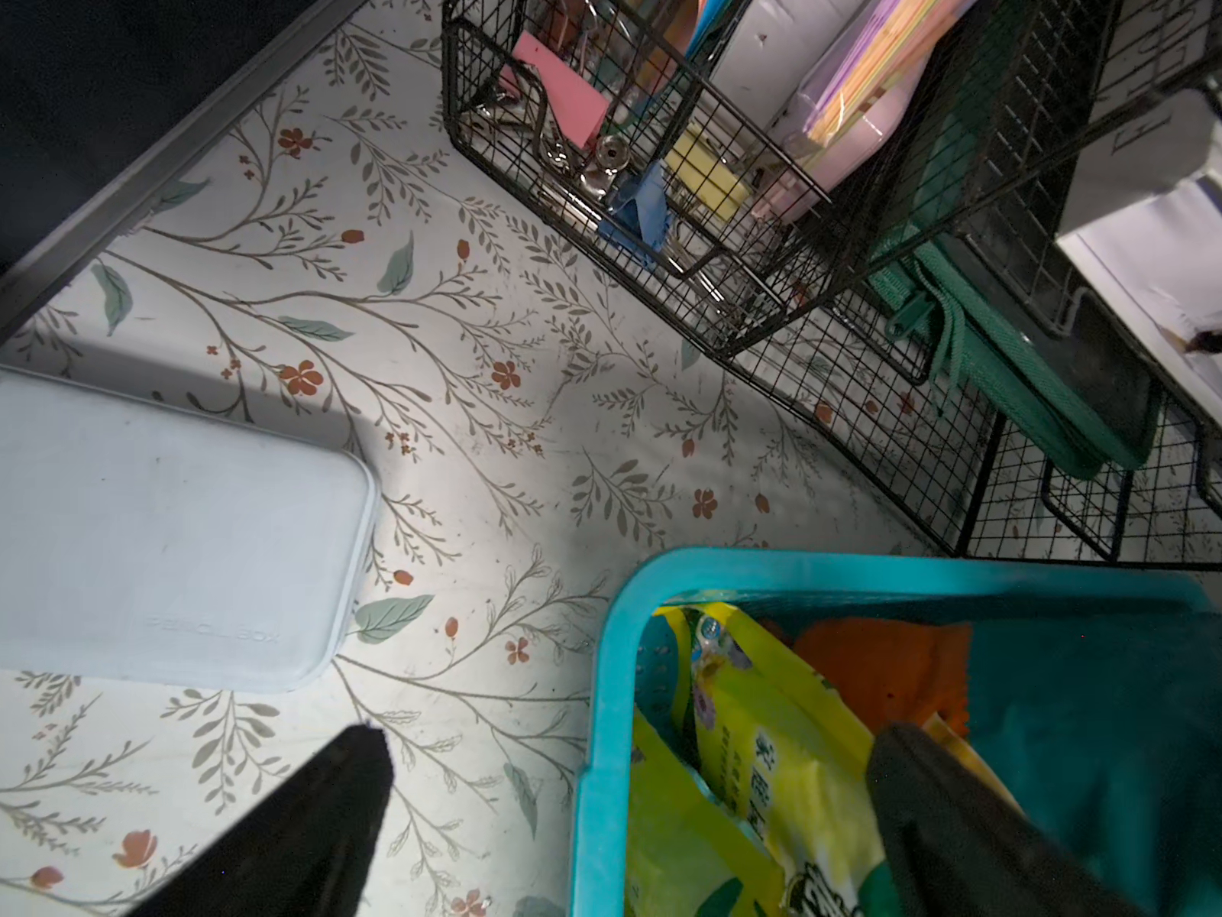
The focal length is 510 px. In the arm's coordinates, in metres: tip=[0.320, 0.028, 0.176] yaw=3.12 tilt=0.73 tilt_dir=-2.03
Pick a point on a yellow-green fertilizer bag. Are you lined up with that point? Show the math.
Yellow-green fertilizer bag: at (702, 870)
Where the gripper would land if it went straight down: (500, 633)
Error right in the picture ≈ 0.053 m
Error up in the picture ≈ -0.060 m
Picture right, in the arm's axes = (cos(yaw), sin(yaw)) = (cos(3.12), sin(3.12)) = (-1.000, 0.022)
Picture up, in the arm's axes = (-sin(yaw), cos(yaw)) = (-0.022, -1.000)
Move = error right * picture right + error up * picture up = 0.053 * (-1.000, 0.022) + (-0.060) * (-0.022, -1.000) = (-0.052, 0.061) m
Target = tip + move = (0.320, 0.028) + (-0.052, 0.061) = (0.268, 0.089) m
Distance to move = sqrt((-0.052)^2 + 0.061^2) = 0.080 m
Lined up (within 0.02 m)? 0.080 >= 0.02, so no
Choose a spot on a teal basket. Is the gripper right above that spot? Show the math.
Teal basket: at (793, 587)
Where the gripper would land if it went straight down: (500, 633)
Error right in the picture ≈ 0.088 m
Error up in the picture ≈ 0.023 m
Picture right, in the arm's axes = (cos(yaw), sin(yaw)) = (cos(3.12), sin(3.12)) = (-1.000, 0.022)
Picture up, in the arm's axes = (-sin(yaw), cos(yaw)) = (-0.022, -1.000)
Move = error right * picture right + error up * picture up = 0.088 * (-1.000, 0.022) + 0.023 * (-0.022, -1.000) = (-0.089, -0.021) m
Target = tip + move = (0.320, 0.028) + (-0.089, -0.021) = (0.231, 0.007) m
Distance to move = sqrt((-0.089)^2 + (-0.021)^2) = 0.091 m
Lined up (within 0.02 m)? 0.091 >= 0.02, so no
